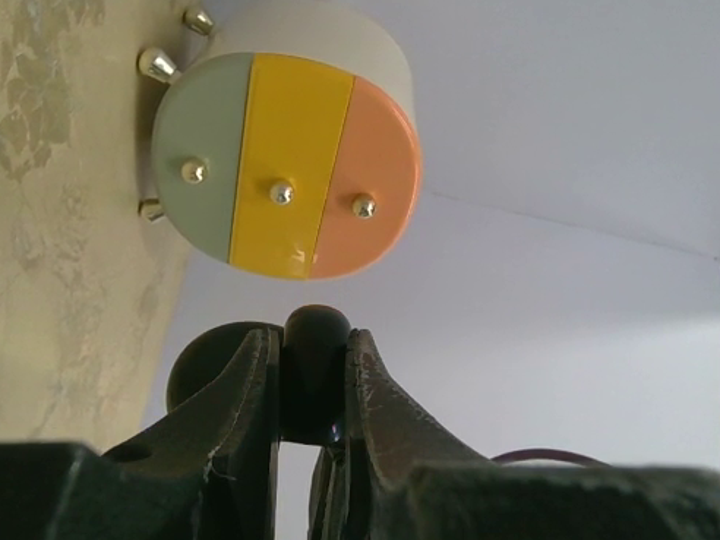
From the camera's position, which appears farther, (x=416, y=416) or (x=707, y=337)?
(x=707, y=337)

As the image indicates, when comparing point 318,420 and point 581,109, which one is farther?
point 581,109

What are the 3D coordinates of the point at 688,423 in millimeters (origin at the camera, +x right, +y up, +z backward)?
(550, -257, -971)

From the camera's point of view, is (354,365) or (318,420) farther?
(318,420)

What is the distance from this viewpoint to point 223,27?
523mm

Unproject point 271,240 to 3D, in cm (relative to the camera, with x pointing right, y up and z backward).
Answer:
(-8.4, 2.8, -54.0)

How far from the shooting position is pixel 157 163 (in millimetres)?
490

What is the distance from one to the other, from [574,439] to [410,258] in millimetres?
392

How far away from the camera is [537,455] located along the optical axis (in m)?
0.902

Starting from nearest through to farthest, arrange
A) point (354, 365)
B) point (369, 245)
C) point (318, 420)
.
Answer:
point (354, 365)
point (318, 420)
point (369, 245)

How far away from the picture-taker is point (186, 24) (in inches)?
21.61

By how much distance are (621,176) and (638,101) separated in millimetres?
182

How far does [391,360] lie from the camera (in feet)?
2.922

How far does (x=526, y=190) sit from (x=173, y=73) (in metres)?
0.631

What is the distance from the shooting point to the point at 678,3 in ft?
1.765

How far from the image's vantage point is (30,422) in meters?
0.408

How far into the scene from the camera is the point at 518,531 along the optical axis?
0.103 feet

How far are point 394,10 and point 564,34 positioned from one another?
18.2cm

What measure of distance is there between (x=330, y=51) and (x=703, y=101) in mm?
475

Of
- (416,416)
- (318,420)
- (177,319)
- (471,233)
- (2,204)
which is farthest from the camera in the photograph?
(471,233)

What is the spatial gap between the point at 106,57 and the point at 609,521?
440 millimetres

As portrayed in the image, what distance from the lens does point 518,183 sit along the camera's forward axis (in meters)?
0.911

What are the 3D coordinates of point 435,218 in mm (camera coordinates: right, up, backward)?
(129, 88, -979)
